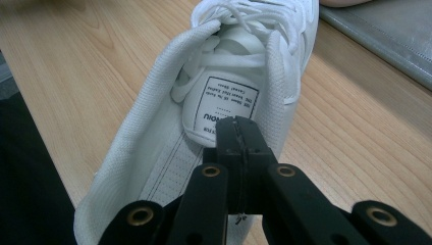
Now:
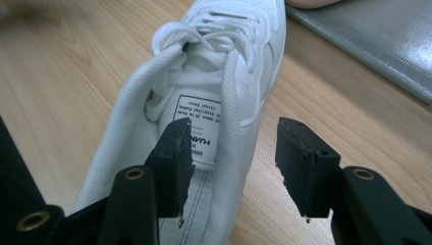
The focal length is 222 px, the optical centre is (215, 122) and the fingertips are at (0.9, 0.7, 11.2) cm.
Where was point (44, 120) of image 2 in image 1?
[64, 102]
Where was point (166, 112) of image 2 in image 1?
[193, 93]
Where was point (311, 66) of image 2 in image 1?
[337, 64]
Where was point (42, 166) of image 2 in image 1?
[60, 147]
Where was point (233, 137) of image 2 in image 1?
[277, 114]
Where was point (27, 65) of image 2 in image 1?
[50, 48]
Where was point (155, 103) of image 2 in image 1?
[181, 83]
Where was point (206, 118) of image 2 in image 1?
[234, 101]
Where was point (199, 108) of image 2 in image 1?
[228, 91]
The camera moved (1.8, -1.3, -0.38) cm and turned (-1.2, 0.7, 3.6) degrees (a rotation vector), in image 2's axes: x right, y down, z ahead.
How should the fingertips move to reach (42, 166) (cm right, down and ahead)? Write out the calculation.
Same point in image 1: (60, 147)
Lens distortion: small, but the parallax is too slight for a reliable depth
Estimated depth ≈ 19.5 cm
Right of the camera ≈ -15.4 cm
Down from the camera ≈ 4.0 cm
From the fingertips = (right, down, depth) - fingertips = (-15.4, 4.0, 19.5) - (0.9, 0.7, 11.2) = (-16.3, 3.3, 8.3) cm
Is that point where the fingertips would close? no
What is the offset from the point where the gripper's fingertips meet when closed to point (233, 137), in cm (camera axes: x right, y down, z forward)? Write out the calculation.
Same point in image 1: (277, 114)
Lens distortion: small
With the camera's turn undone = (277, 114) rotated by (1.2, -0.7, -3.6) degrees = (273, 106)
Disparity in x = 273 - 233 = 40 px
Pixels from centre = 273 - 215 = 58 px
Depth = (focal length × move right - pixels from centre × move ahead) / disparity = (222 × 1.8 - 58 × (-0.38)) / 40 = (399.6 - (-22.04)) / 40 = 421.64 / 40 = 10.5 cm
Right of the camera = (x - centre x) × depth / focal length = (233 - 215) × 10.5 / 222 = 0.9 cm
Down from the camera = (y - centre y) × depth / focal length = (137 - 122) × 10.5 / 222 = 0.7 cm
From the fingertips = (right, down, depth) - fingertips = (0.9, 0.7, 10.5) - (0.9, 0.7, 11.2) = (0.0, 0.0, -0.7) cm
Is that point where the fingertips would close? yes
